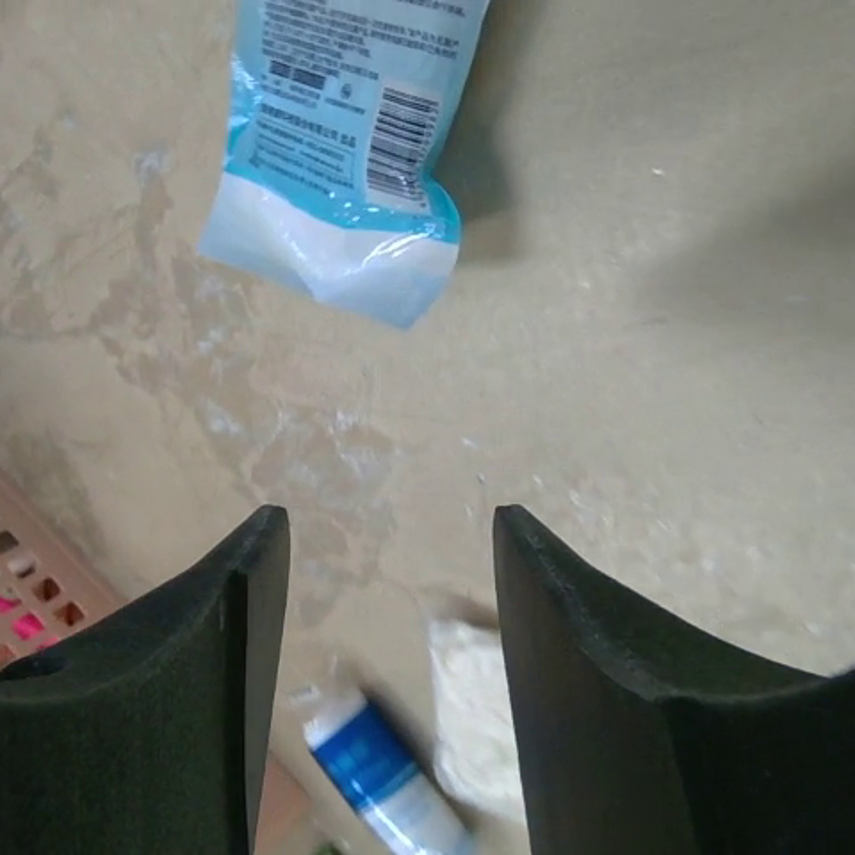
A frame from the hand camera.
Is the gripper going to be short of the blue packet at column 351, row 141 even after moving 7.4 inches in the direction it points?
No.

Do we move right or left to line up with the blue packet at column 351, row 141?
left

